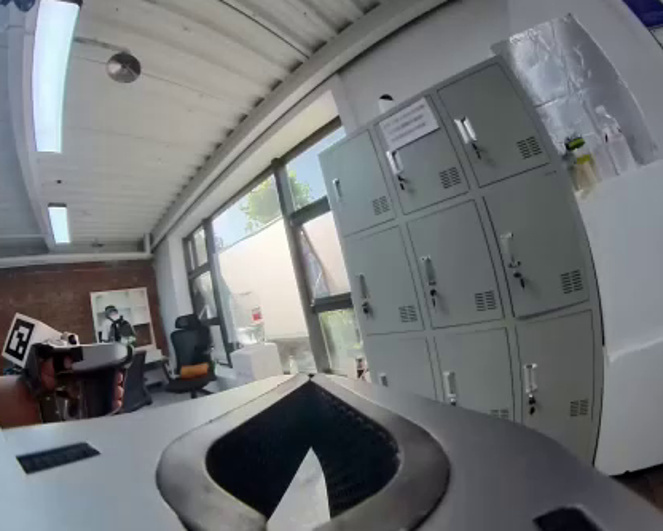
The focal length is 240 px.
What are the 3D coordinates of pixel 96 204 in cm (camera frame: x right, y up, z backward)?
(-304.8, 76.0, -228.5)

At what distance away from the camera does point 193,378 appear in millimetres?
2424

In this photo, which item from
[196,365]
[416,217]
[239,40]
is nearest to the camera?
[416,217]

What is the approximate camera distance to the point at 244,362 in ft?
5.754

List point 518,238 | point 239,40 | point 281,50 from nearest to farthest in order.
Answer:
point 518,238, point 239,40, point 281,50

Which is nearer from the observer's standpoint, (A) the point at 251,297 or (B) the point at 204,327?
(A) the point at 251,297

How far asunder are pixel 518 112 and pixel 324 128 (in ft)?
5.594

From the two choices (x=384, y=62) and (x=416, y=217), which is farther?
(x=384, y=62)

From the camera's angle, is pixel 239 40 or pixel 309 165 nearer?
pixel 239 40

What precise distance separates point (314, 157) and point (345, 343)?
5.680ft

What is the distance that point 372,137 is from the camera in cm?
96.7

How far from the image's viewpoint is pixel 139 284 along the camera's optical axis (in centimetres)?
356.8

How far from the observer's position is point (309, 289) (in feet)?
7.295

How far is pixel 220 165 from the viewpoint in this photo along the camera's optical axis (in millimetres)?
2293

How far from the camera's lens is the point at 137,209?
284.5cm

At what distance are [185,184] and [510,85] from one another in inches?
131.25

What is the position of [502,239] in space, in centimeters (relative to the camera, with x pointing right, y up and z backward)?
(57.9, 8.1, -72.1)

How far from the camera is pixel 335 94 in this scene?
1.545m

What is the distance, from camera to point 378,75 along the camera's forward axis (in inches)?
53.36

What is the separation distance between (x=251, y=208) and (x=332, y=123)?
1358mm

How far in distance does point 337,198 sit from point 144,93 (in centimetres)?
174.7

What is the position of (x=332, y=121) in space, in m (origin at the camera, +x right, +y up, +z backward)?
(0.017, 1.277, -1.945)

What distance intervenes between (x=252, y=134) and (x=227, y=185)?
803 mm
